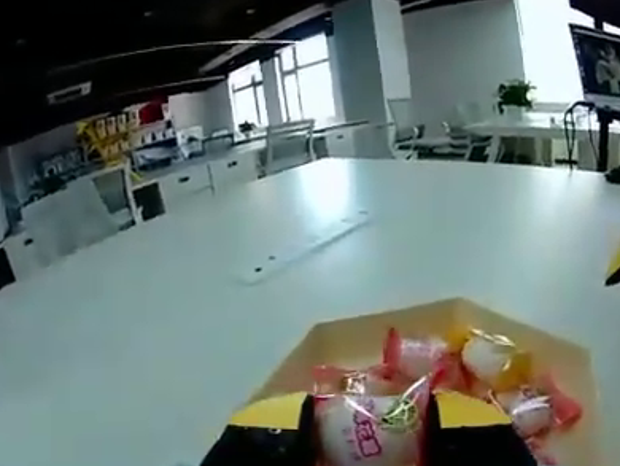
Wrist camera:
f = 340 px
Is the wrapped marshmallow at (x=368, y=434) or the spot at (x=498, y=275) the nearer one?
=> the wrapped marshmallow at (x=368, y=434)
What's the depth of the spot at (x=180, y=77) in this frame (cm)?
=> roughly 592.1 cm
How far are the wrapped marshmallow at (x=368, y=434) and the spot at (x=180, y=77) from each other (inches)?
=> roughly 282.3 in
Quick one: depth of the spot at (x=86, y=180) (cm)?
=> roughly 133.2 cm
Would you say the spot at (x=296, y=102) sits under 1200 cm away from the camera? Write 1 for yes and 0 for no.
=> 1
